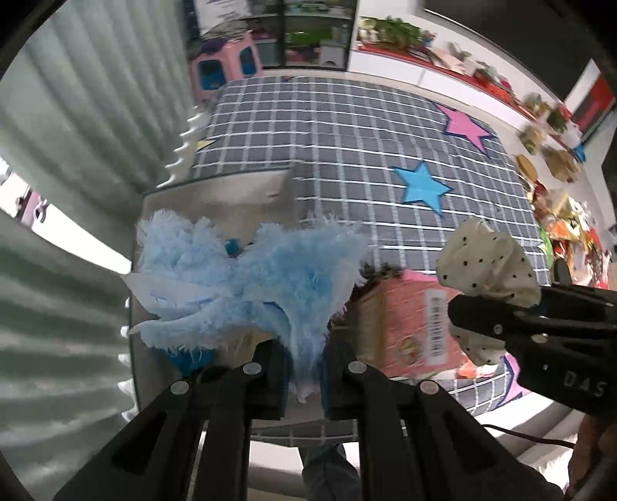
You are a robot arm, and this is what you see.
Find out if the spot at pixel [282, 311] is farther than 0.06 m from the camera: Yep.
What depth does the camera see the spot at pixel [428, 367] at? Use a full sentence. The spot at pixel [428, 367] is at a depth of 0.153 m.
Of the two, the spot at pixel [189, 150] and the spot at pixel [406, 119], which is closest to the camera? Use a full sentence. Between the spot at pixel [189, 150] and the spot at pixel [406, 119], the lens is nearest to the spot at pixel [406, 119].
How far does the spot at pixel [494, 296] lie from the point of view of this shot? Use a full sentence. The camera is separated from the spot at pixel [494, 296] by 0.092 m.
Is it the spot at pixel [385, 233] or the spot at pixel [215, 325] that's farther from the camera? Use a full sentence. From the camera's viewpoint, the farther of the spot at pixel [385, 233] and the spot at pixel [215, 325] is the spot at pixel [385, 233].
